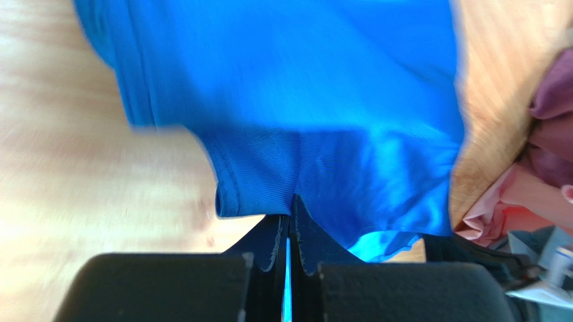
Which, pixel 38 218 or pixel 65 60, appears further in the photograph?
pixel 38 218

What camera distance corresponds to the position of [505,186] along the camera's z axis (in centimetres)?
53.2

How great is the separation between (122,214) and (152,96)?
66 mm

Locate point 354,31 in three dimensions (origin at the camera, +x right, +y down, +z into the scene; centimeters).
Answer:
(3.6, -7.3, 16.1)

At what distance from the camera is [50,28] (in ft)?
0.314

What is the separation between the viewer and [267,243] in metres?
0.085

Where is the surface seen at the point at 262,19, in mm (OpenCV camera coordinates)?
(-13, -66, 133)

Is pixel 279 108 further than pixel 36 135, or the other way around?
pixel 279 108

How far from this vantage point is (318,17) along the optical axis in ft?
0.481

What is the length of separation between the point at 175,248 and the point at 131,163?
0.231ft

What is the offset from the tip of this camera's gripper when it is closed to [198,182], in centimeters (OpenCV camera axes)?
(-5.1, -0.8, 1.5)

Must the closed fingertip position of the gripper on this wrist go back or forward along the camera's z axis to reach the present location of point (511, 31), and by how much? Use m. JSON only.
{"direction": "forward", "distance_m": 0.117}

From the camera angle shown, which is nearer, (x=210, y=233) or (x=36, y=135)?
(x=36, y=135)

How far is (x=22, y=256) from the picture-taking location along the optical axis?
0.430ft

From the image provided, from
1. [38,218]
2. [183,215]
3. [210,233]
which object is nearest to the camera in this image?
[38,218]

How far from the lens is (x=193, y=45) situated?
12.1cm

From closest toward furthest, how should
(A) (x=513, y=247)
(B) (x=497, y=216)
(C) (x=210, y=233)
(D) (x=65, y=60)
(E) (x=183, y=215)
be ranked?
1. (D) (x=65, y=60)
2. (E) (x=183, y=215)
3. (C) (x=210, y=233)
4. (A) (x=513, y=247)
5. (B) (x=497, y=216)

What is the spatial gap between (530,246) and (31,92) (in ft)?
1.724

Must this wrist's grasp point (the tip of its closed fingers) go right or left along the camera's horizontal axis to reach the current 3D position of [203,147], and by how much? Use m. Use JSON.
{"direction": "left", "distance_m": 0.045}

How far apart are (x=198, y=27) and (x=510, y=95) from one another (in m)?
0.387

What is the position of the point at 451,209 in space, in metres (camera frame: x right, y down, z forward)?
(0.267, 0.077, 0.479)

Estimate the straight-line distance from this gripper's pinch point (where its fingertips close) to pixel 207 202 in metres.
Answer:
0.056

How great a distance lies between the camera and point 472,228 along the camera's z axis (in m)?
0.549

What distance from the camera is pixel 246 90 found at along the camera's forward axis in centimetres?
14.0

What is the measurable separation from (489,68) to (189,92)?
0.962ft

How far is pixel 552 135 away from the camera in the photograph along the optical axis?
420 millimetres

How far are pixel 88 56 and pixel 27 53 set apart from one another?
1.7 cm
